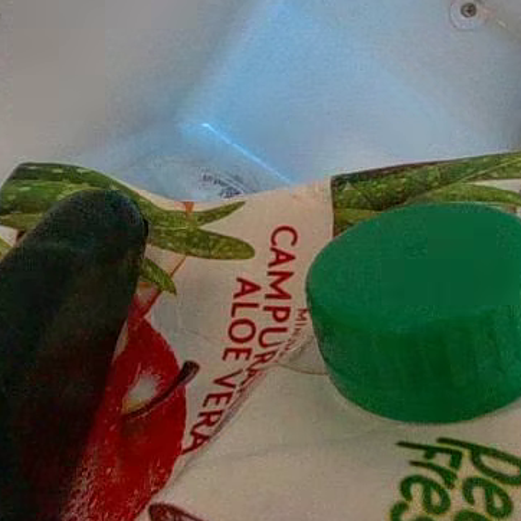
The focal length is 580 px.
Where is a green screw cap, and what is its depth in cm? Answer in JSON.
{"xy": [435, 311], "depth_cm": 6.2}
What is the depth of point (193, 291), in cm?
9.5
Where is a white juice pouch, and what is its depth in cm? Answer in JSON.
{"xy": [223, 433], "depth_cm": 7.0}
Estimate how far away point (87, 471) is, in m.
0.075
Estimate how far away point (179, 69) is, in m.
0.267
